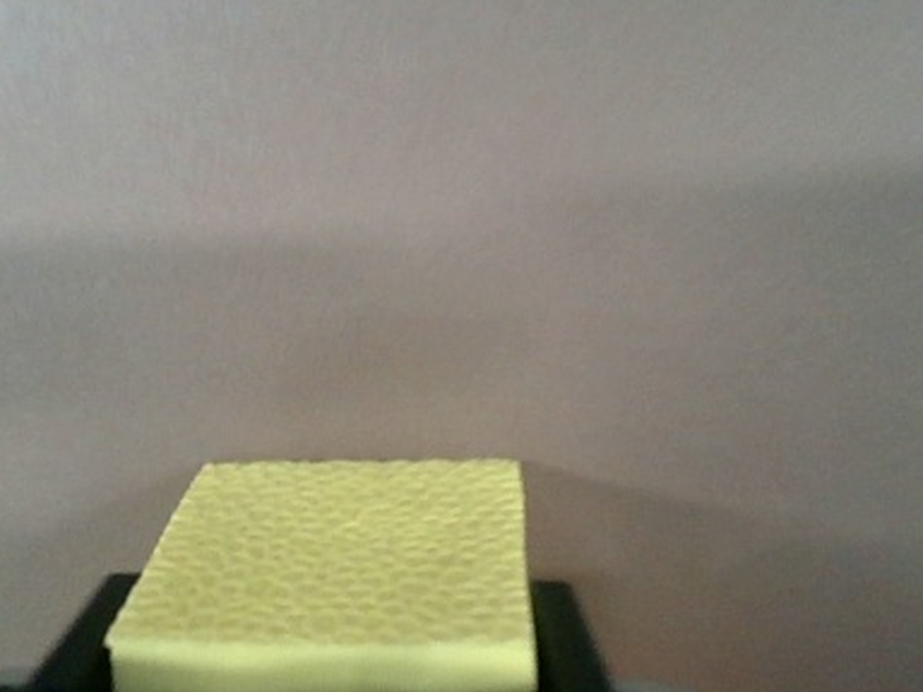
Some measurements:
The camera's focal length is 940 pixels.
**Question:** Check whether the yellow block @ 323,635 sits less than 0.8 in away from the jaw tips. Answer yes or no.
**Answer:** no

